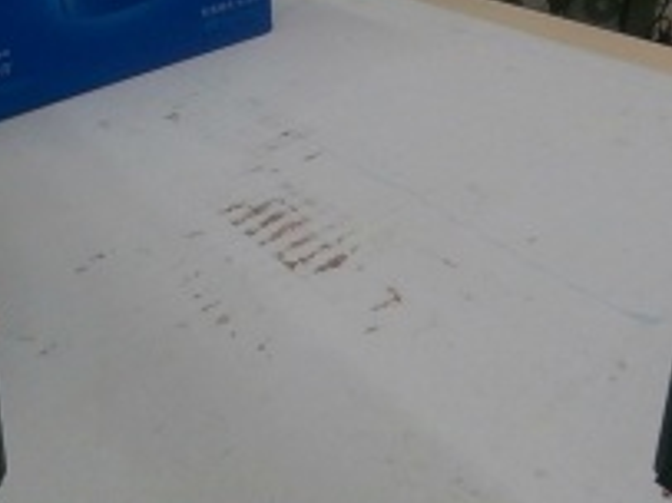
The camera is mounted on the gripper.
Q: which is nearer, the spot at pixel [302, 100] or the spot at pixel [600, 292]
A: The spot at pixel [600, 292].
Q: which is nearer, the spot at pixel [627, 362] or the spot at pixel [167, 229]
A: The spot at pixel [627, 362].
Q: which is nearer, the spot at pixel [465, 368] or the spot at pixel [422, 173]
A: The spot at pixel [465, 368].
Q: Next, the distance between the spot at pixel [167, 229] and the spot at pixel [465, 368]. Measure in cm.
A: 17.4 centimetres.
